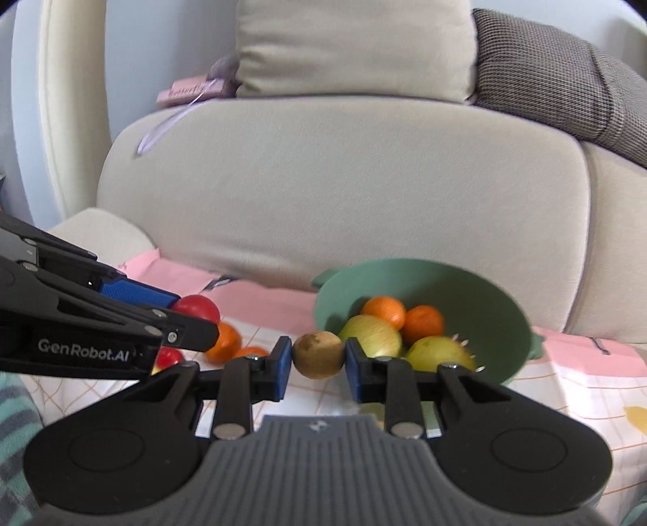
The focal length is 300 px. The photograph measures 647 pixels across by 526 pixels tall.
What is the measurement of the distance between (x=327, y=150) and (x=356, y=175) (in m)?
0.057

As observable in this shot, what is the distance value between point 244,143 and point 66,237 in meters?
0.414

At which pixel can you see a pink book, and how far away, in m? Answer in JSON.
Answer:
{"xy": [193, 91], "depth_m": 0.511}

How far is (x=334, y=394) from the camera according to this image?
0.267 metres

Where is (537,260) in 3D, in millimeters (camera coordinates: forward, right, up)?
(351, 302, 15)

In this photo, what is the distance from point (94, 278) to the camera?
0.126 meters

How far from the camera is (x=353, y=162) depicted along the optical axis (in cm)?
40.0

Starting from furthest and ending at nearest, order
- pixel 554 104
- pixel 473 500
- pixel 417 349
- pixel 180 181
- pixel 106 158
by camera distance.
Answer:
pixel 106 158, pixel 180 181, pixel 554 104, pixel 417 349, pixel 473 500

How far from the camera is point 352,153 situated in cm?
39.9

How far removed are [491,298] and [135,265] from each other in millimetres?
567

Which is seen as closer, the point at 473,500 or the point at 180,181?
the point at 473,500

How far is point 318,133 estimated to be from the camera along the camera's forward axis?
41.1cm

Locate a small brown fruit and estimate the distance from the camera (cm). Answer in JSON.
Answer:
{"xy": [318, 354], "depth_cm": 13.3}

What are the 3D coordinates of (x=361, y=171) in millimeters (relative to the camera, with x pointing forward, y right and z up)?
(399, 51, 137)

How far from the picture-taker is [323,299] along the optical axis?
277 millimetres

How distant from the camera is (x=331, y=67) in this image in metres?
0.398

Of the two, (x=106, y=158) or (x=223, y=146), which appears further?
(x=106, y=158)

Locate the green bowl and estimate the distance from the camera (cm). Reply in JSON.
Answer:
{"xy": [497, 300], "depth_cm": 27.8}

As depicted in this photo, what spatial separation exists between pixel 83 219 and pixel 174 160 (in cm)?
26.9

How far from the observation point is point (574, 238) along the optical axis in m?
0.328
